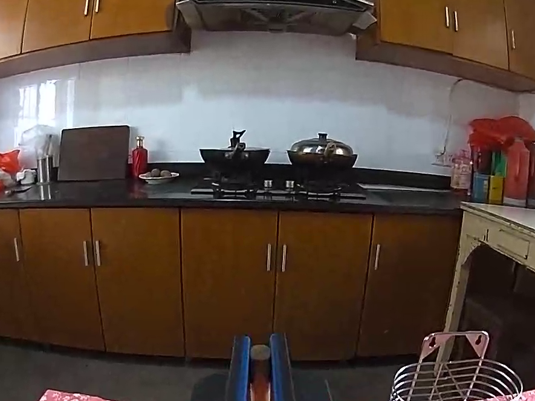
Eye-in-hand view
What length does the pot @ column 321, row 153 have?

Estimated 0.29 m.

